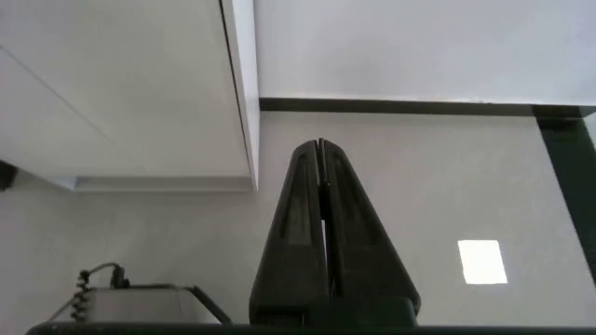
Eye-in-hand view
Distance of the spot at pixel (80, 307) from the lens?
66.0 centimetres
